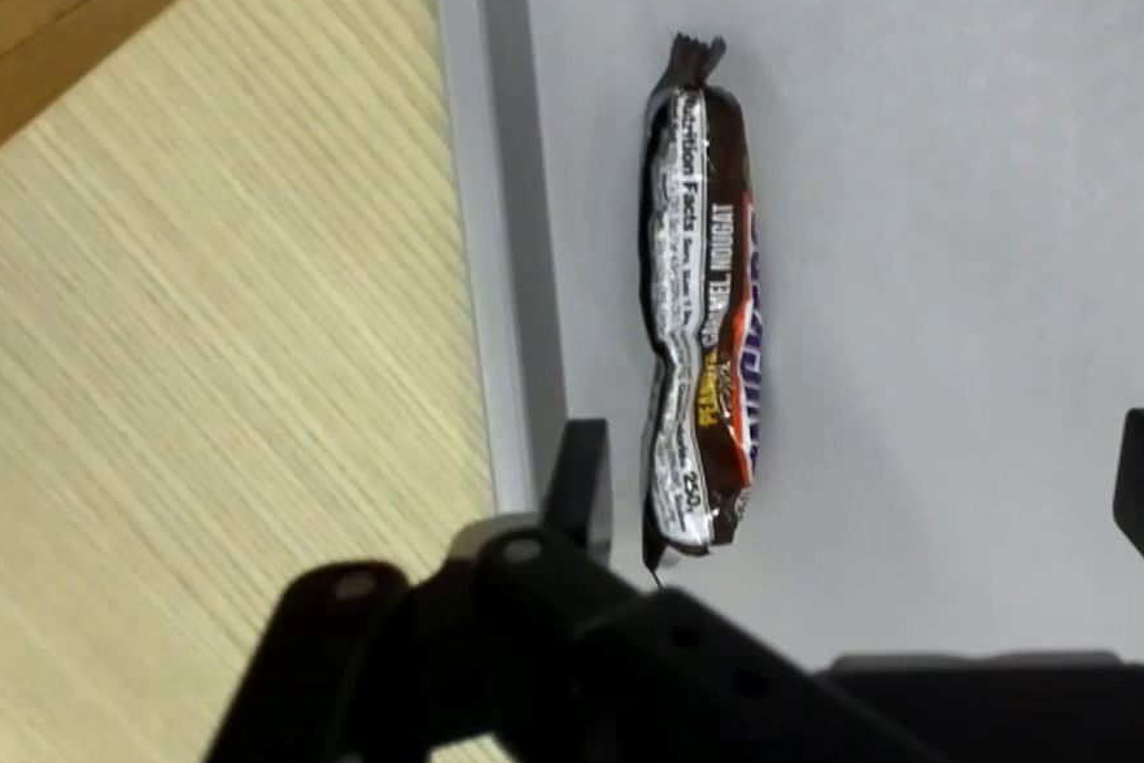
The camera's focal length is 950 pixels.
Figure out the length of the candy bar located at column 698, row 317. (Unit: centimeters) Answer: 12.9 cm.
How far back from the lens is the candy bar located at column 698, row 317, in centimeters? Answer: 23.3 cm.
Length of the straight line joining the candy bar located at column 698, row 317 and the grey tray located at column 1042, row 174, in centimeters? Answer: 10.1 cm.
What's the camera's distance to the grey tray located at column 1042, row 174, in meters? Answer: 0.252 m.
